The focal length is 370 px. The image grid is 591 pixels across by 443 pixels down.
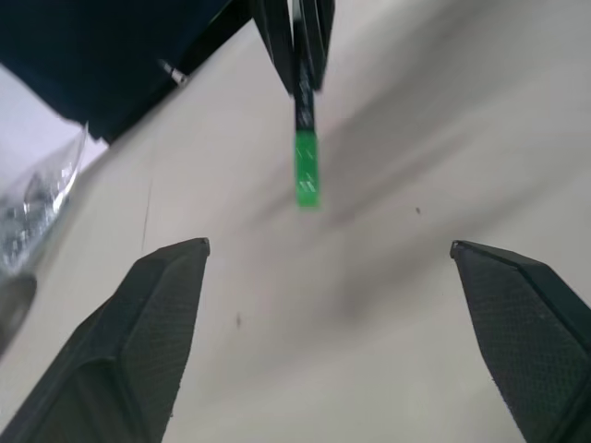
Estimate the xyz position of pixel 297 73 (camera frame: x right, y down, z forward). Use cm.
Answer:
(0.1, -6.0, 14.4)

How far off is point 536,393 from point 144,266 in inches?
3.14

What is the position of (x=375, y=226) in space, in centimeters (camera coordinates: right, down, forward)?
(4.3, 0.2, 19.8)

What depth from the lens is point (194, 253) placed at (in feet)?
0.30

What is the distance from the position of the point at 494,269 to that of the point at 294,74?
105mm

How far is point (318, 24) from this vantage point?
14.1 centimetres

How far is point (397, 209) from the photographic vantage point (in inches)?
7.73

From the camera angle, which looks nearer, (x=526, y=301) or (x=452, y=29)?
(x=526, y=301)

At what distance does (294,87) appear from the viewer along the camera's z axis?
0.474 ft

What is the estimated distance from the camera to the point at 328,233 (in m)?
0.22

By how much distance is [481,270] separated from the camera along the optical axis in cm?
8.7

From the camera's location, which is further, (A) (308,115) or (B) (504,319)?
(A) (308,115)

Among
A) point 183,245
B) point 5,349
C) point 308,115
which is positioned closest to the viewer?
point 183,245

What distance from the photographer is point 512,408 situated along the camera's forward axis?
2.91 inches

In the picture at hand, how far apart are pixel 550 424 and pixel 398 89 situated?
228 millimetres

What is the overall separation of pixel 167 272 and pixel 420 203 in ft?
0.49

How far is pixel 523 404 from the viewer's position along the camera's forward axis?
0.233ft
